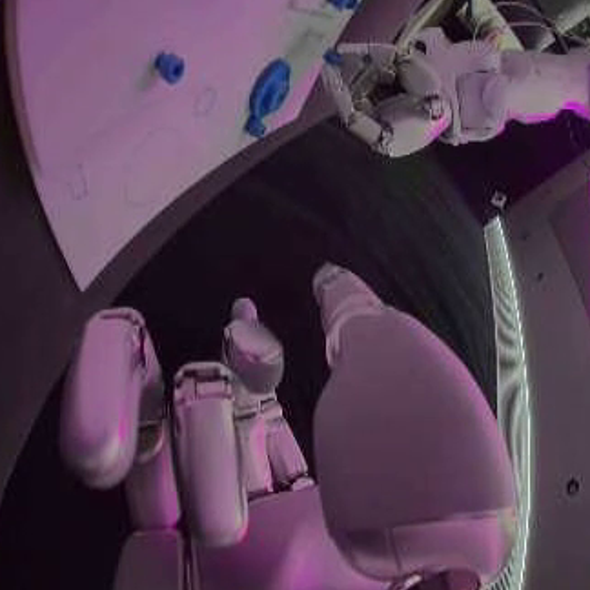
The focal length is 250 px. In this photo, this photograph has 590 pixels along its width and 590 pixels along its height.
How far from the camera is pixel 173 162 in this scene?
20.8 centimetres

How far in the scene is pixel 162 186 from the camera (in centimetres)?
21.5

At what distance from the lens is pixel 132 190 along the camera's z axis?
176mm

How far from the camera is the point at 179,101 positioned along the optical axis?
161 millimetres

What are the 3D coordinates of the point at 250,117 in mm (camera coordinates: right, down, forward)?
(-55, -173, 274)

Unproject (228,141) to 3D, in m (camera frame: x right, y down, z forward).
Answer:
(-0.079, -0.148, 0.272)

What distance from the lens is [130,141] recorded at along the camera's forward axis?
14.3cm

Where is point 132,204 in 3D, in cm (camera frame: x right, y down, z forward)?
(-14.1, -6.7, 18.7)

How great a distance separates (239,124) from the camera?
0.878 ft

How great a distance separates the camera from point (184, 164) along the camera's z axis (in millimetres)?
226

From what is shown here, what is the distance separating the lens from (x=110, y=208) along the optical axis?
0.532 feet

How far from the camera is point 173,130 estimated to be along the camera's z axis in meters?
0.18
